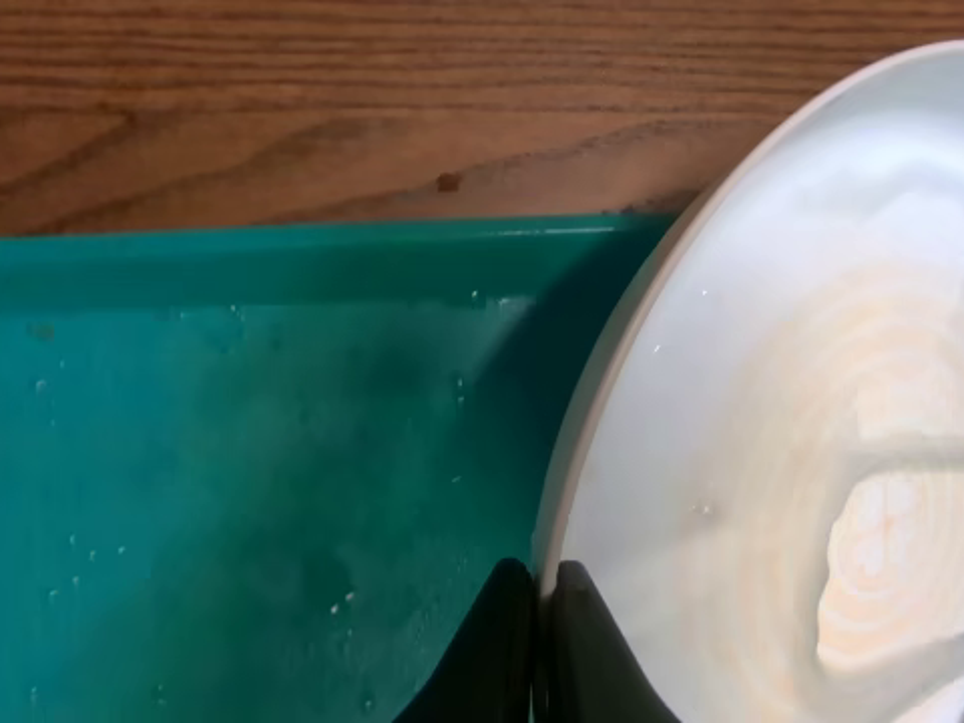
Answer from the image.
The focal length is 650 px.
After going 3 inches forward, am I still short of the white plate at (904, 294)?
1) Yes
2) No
2
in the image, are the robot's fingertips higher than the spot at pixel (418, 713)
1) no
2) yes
2
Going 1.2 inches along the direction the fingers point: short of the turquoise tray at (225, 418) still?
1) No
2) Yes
2
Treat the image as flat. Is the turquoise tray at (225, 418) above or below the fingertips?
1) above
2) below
1
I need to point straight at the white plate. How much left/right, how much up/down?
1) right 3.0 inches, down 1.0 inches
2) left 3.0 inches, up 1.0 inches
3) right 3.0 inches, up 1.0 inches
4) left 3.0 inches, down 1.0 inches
3
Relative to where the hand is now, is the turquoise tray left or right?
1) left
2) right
1
